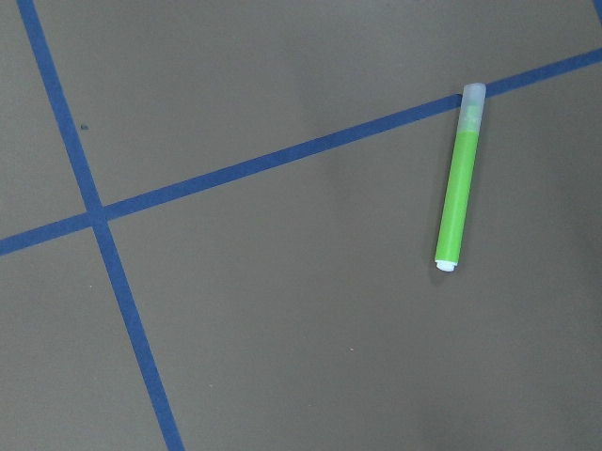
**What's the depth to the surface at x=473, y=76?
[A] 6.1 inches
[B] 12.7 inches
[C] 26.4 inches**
B

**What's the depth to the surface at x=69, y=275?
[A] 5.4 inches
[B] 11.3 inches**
B

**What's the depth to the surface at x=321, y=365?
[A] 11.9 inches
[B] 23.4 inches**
A

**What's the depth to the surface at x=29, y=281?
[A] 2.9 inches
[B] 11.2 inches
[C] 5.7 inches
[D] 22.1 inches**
B

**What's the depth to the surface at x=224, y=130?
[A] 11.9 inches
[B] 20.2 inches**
A

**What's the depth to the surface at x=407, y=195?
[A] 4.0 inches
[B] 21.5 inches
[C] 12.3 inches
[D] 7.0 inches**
C

